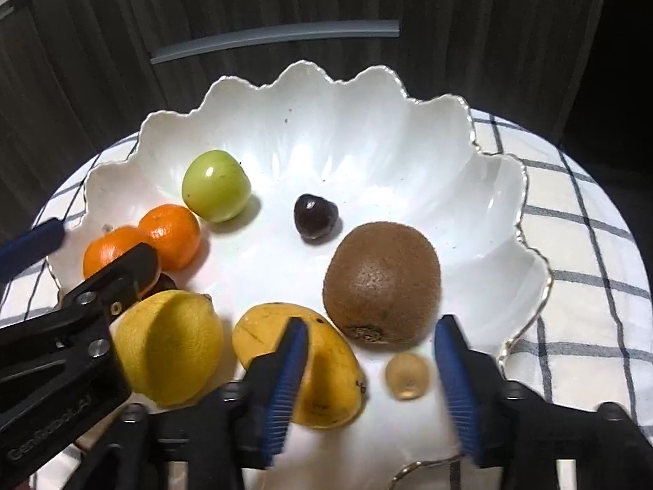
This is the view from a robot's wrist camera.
Q1. Working rightmost-first in the camera view, which should be grasped before the other, the kiwi or the green plum?
Options: the green plum | the kiwi
A1. the kiwi

Q2. If you moved straight from the lens to each object at the same pace, which trip, to the green plum or the lemon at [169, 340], would be quicker?
Options: the green plum | the lemon
A2. the lemon

Q3. If a printed copy of the photo were rotated by 180 degrees twice, where would the green plum be, right or left?
Options: left | right
A3. left

Q4. If the image were flipped so that up becomes down, which side of the lemon would the kiwi be on, right or left?
Options: left | right
A4. right

Q5. Should the photographer's focus distance for the lemon be set nearer or farther compared with that for the dark cherry at [316, 215]?
Options: farther | nearer
A5. nearer

Q6. If the kiwi were tagged 'large' and the dark cherry at [316, 215] tagged 'small', would the tags be wrong?
Options: no | yes
A6. no

